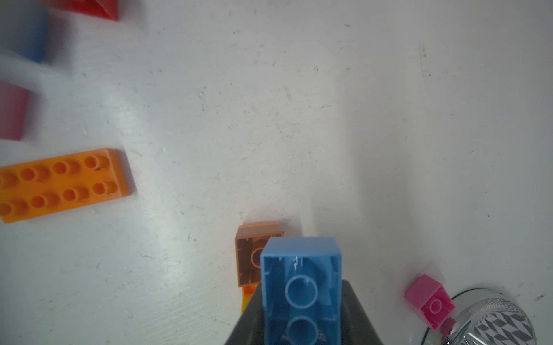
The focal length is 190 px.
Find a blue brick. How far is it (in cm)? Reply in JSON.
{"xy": [300, 261], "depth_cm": 7.7}
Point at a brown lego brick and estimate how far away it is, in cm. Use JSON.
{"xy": [254, 235], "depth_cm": 14.0}
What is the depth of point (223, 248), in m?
0.16
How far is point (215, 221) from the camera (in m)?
0.16
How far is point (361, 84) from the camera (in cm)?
18.1
